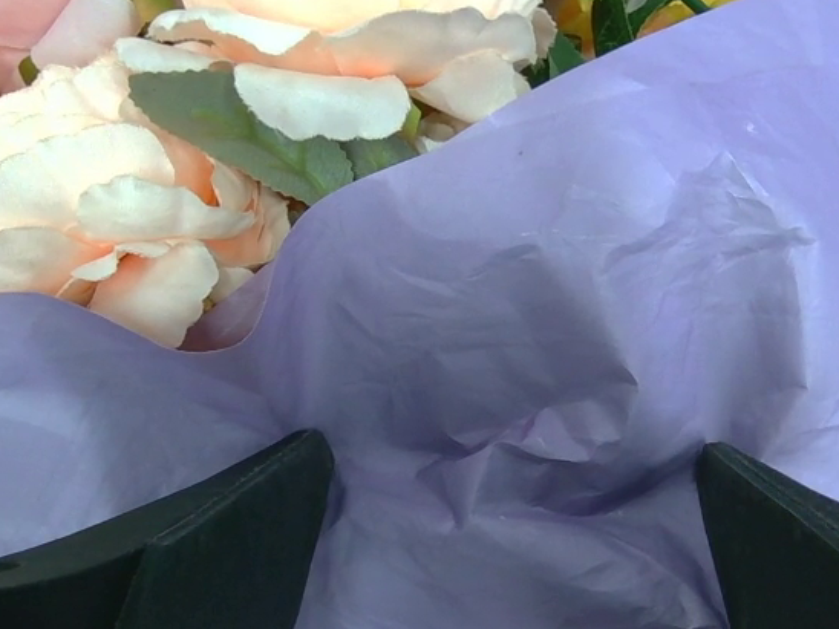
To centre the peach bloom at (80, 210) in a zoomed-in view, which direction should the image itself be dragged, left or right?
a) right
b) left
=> a) right
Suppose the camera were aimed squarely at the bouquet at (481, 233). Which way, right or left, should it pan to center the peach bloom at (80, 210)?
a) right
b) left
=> b) left
